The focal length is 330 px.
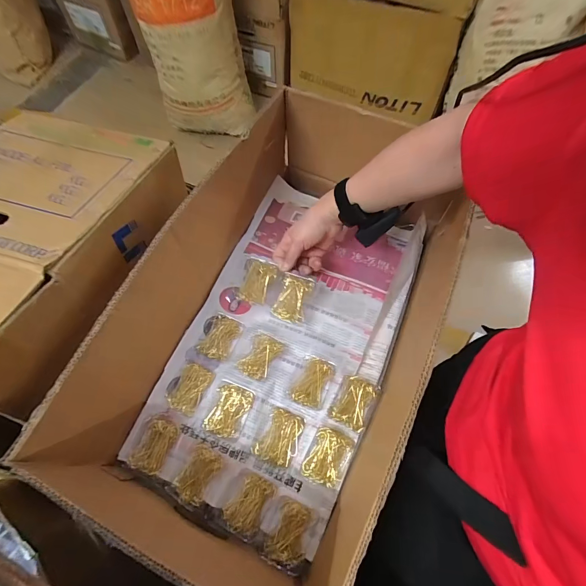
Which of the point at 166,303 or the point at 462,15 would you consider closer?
the point at 166,303

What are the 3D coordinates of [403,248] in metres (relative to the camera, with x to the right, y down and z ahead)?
(0.201, -0.076, 0.613)

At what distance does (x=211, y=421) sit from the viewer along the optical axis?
47.0cm

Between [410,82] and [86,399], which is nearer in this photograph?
[86,399]

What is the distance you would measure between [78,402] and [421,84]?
1460 millimetres

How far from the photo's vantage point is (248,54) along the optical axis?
1.66 m

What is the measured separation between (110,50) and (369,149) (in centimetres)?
216.6

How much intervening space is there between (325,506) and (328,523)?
2.0cm

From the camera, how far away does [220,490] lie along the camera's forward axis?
44.2 cm

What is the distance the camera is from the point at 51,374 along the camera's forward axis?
43.4 cm

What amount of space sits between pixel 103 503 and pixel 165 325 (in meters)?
0.23

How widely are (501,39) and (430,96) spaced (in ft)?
0.99

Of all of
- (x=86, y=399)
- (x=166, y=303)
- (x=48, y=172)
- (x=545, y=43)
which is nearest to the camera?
(x=86, y=399)

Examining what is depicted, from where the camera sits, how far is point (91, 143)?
578mm

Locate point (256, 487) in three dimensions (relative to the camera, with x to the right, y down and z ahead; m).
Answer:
(-0.050, 0.273, 0.447)

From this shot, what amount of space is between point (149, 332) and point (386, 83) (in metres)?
1.30

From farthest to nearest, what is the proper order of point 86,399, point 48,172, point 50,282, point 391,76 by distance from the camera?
1. point 391,76
2. point 48,172
3. point 50,282
4. point 86,399

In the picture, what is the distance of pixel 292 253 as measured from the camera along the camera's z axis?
1.710 feet

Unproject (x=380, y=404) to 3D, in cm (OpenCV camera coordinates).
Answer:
(12.8, 16.5, 47.7)

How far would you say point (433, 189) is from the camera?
400 mm

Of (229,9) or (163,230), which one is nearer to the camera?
(163,230)

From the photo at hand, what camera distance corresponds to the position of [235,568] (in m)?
0.37

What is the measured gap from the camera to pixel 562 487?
189 millimetres
